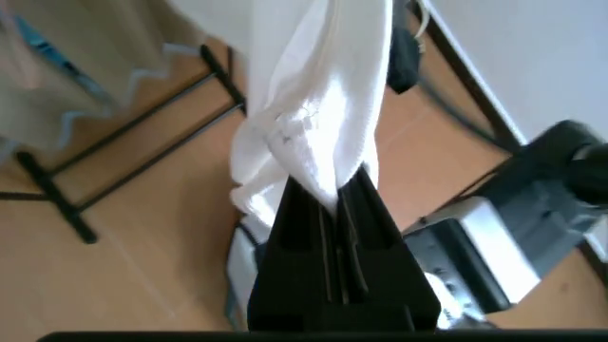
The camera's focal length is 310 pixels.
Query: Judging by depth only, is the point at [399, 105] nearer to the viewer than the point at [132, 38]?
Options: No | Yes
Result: No
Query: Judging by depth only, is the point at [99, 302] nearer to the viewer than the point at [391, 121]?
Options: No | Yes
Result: Yes
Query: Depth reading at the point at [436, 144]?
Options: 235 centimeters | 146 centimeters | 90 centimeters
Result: 146 centimeters
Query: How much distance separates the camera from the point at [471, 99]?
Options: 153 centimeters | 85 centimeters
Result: 153 centimeters
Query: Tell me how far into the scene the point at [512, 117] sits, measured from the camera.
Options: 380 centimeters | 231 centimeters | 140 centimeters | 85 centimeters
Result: 140 centimeters
